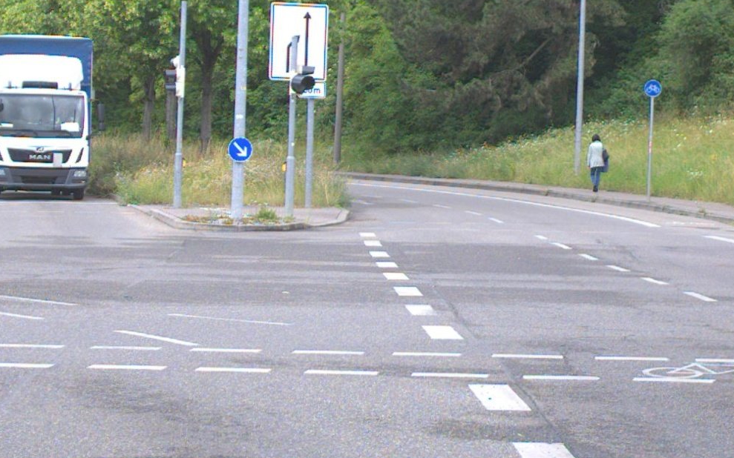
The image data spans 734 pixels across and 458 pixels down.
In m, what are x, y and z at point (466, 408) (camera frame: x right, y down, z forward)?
(0.55, 0.99, 14.18)

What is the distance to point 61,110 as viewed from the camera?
59014mm

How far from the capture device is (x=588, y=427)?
13397 millimetres

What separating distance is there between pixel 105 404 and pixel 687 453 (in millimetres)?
3531

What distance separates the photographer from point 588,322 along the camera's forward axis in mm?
21871

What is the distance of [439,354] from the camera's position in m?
17.9

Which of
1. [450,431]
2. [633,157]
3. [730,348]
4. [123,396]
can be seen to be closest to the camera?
[450,431]

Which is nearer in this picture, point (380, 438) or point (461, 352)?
point (380, 438)

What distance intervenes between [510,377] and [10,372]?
10.3ft

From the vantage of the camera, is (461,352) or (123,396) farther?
(461,352)

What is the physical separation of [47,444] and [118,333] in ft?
24.5

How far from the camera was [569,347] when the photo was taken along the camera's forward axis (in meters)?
18.8

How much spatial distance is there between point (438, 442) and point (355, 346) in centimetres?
607

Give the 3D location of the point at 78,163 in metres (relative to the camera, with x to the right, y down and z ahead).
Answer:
(-6.54, -1.47, 57.56)

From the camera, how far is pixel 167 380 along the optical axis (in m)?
15.6

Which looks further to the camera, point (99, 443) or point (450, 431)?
point (450, 431)

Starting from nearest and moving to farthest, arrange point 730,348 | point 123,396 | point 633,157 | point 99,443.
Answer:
point 99,443 < point 123,396 < point 730,348 < point 633,157

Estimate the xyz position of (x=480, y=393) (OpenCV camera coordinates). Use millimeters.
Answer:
(673, 968, 15054)

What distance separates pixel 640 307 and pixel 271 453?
40.5 feet

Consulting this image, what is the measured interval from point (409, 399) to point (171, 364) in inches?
99.7

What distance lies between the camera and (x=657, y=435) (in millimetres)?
13057

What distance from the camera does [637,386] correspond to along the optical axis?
15.8m

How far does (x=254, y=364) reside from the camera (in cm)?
1682
